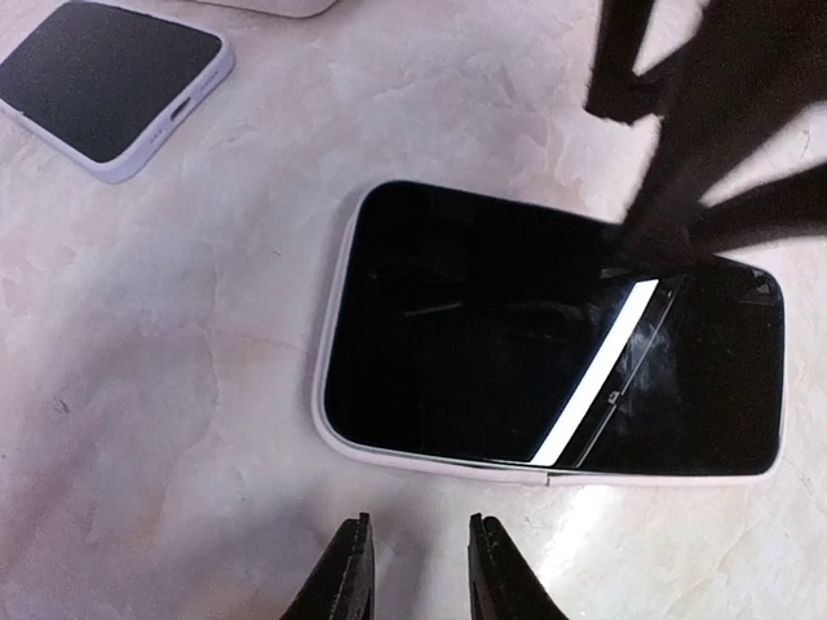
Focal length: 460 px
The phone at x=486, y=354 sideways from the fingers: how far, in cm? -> 1.8 cm right, approximately.
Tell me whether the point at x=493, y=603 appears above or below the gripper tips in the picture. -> In the picture, the point at x=493, y=603 is below the gripper tips.
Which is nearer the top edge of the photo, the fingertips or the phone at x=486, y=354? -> The phone at x=486, y=354 is closer to the top edge than the fingertips.
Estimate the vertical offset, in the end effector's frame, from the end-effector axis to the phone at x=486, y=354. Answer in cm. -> It's 2.3 cm up in the gripper's frame.
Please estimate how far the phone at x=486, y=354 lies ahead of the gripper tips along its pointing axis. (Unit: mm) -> Estimated 42 mm.
